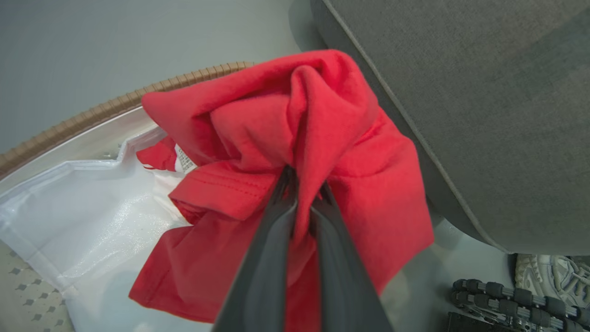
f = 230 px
Is the white liner at (91,207) nearer to the camera than the point at (522,227), or the other way round?
=> The point at (522,227) and the white liner at (91,207) differ in depth, and the closer of them is the white liner at (91,207).
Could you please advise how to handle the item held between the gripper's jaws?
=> Grip gently, avoid snagging it
So how far away from us is the point at (502,152) in this picture?
=> From the viewpoint of this photo, the point at (502,152) is 256mm away.
Say which is nearer to the lens: the point at (115,290) or the point at (61,167).
=> Between the point at (115,290) and the point at (61,167), the lens is nearest to the point at (61,167).
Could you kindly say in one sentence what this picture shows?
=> A gripper is holding a bunched-up red cloth over a basket with a white liner, next to a grey upholstered item.
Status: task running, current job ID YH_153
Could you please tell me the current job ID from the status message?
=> YH_153
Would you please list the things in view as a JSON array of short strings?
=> ["red cloth", "dark gripper jaws", "basket with a woven rim", "white liner", "grey upholstered item", "shoe", "black segmented chain"]
Say the depth of the point at (63,64).
=> The depth of the point at (63,64) is 291mm.
